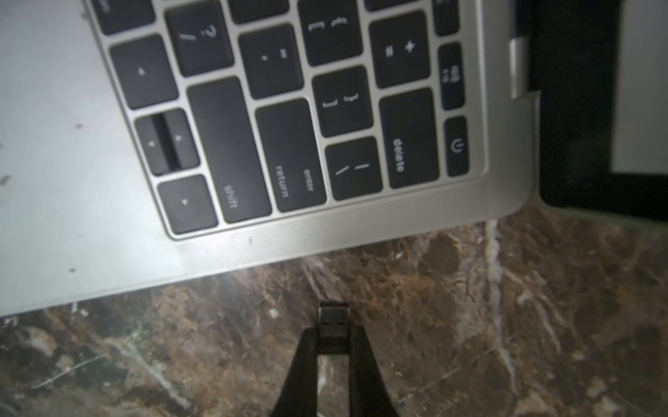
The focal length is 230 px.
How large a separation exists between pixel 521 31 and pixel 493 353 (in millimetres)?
113

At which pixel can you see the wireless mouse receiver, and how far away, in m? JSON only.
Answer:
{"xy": [334, 317], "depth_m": 0.095}

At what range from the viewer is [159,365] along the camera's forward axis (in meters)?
0.103

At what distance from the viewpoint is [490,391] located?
10.6 cm

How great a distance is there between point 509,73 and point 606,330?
11.1 cm

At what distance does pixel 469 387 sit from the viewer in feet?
0.347

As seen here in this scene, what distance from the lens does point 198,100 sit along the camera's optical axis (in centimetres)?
7.0

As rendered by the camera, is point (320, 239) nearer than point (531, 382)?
Yes

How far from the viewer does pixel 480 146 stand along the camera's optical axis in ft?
0.239

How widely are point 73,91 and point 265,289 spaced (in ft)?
0.277

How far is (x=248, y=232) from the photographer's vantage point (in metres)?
0.079

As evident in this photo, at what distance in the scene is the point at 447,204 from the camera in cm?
7.7

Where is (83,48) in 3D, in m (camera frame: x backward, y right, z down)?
(-0.067, -0.071, -0.042)

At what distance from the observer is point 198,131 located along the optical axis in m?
0.072

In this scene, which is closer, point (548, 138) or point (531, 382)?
point (548, 138)

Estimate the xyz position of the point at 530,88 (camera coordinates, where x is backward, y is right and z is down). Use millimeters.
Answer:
(-69, 59, -33)

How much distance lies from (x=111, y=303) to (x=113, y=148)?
0.063 meters
